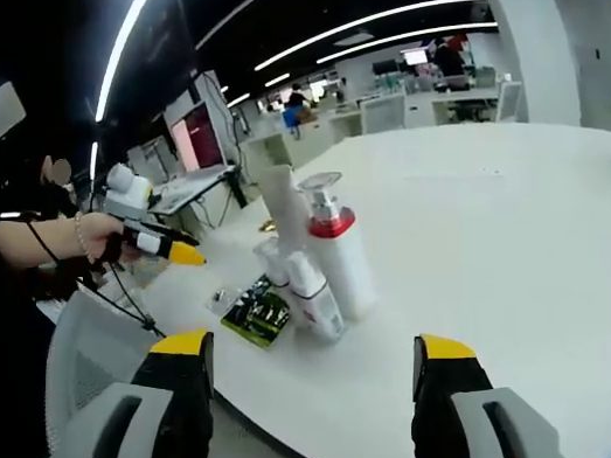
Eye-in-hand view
The real-world width of the smaller white bottle at x=307, y=284 is close to 3 centimeters.
